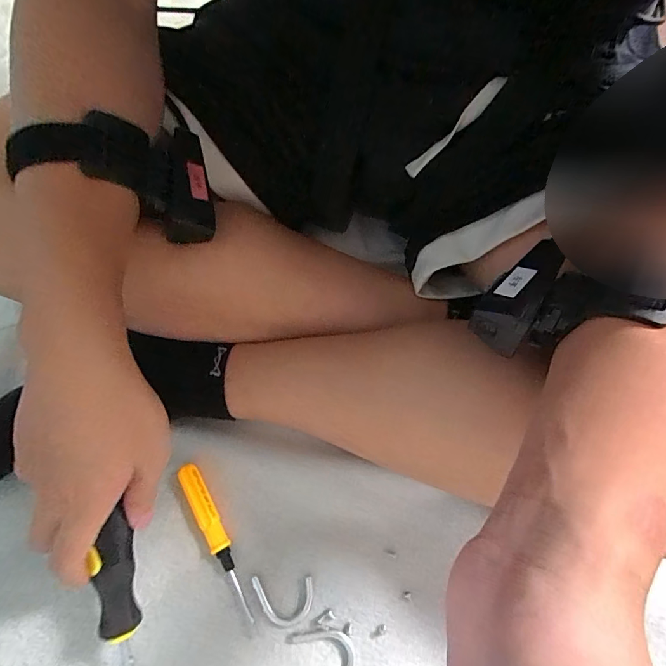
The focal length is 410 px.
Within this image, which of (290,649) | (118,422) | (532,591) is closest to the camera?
(532,591)

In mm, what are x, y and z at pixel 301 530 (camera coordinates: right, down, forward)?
(-24, 152, 312)

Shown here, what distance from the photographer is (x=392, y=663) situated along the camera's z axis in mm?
281

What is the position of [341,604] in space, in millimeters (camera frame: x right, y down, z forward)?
(6, 197, 295)

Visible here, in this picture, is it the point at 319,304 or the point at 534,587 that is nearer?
the point at 534,587

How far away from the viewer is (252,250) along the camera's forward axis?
30.7 cm

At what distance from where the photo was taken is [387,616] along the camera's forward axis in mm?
292

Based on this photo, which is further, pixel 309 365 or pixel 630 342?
pixel 309 365

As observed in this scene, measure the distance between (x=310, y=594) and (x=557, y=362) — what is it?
23.8 cm

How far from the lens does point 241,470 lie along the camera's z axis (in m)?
0.324

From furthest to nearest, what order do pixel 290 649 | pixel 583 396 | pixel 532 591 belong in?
pixel 290 649 > pixel 583 396 > pixel 532 591

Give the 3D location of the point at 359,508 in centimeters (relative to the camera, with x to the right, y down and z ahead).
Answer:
(2.1, 13.7, 31.7)

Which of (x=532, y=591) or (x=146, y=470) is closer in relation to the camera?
(x=532, y=591)

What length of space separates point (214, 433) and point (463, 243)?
24.9 cm

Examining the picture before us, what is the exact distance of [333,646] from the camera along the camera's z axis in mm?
286

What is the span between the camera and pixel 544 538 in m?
0.132

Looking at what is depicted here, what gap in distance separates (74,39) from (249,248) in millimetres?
160

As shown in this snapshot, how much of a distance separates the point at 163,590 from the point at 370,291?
26.9 centimetres

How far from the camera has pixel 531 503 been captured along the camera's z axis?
0.474 feet

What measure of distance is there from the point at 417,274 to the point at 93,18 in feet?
0.898

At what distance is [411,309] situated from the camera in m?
0.333

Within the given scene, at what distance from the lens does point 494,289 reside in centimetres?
22.6

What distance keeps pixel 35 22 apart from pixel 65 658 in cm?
39.8
